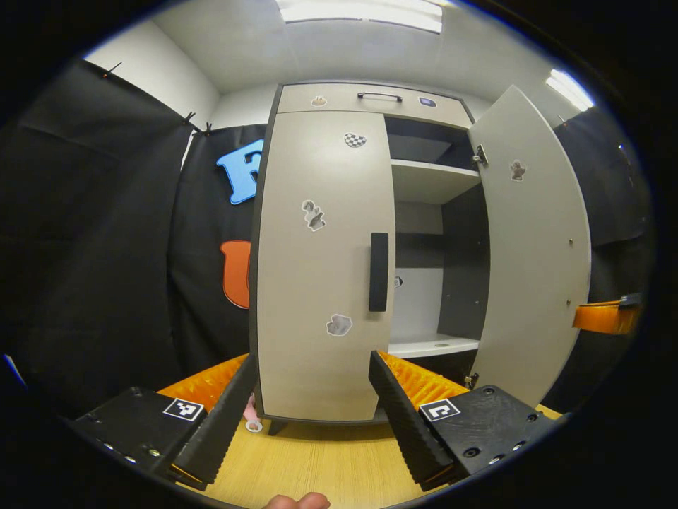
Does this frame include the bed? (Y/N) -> N
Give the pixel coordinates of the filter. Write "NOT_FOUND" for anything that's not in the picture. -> NOT_FOUND
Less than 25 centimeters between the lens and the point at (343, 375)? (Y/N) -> N
